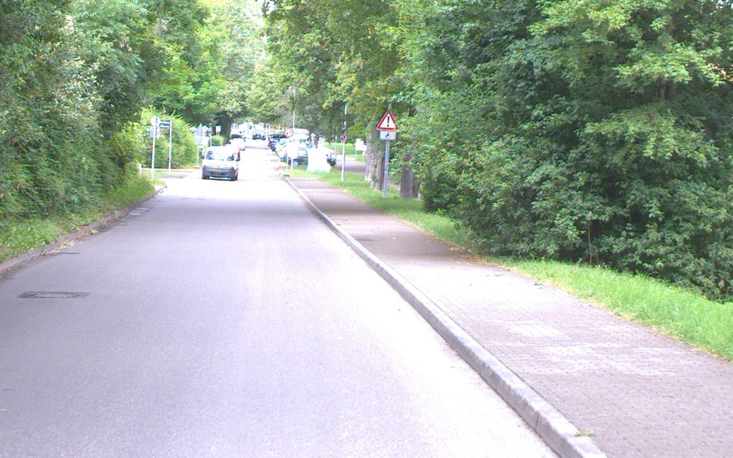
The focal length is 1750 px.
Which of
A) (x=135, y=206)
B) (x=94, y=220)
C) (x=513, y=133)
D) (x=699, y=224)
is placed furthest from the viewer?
(x=135, y=206)

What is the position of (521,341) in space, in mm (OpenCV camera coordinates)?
(1377, 995, 15565)

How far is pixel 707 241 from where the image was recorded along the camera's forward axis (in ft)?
90.0

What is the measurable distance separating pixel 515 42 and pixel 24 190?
28.3 ft

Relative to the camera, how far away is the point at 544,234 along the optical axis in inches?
1133

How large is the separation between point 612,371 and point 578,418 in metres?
2.86

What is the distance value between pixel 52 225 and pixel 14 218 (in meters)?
1.98

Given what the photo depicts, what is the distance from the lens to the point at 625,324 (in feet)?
56.9

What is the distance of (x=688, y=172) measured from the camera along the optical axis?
89.4ft

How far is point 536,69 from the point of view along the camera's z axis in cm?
2766

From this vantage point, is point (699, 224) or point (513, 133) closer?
point (699, 224)

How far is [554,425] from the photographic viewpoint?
34.2 ft

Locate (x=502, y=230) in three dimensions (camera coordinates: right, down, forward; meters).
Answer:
(2.37, 0.01, 30.59)

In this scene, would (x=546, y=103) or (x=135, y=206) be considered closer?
(x=546, y=103)

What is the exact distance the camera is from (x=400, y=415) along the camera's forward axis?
11498 millimetres

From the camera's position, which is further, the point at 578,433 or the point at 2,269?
the point at 2,269

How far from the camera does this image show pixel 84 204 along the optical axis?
39.7m

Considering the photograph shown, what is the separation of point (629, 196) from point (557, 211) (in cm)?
124

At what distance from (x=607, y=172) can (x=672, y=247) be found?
1.71 metres

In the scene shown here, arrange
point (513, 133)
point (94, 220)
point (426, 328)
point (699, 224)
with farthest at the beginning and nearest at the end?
point (94, 220) > point (513, 133) > point (699, 224) > point (426, 328)

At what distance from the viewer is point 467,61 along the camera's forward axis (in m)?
31.3

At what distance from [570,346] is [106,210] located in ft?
95.0

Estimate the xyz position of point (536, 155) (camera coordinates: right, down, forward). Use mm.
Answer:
(2799, -1205, 28811)
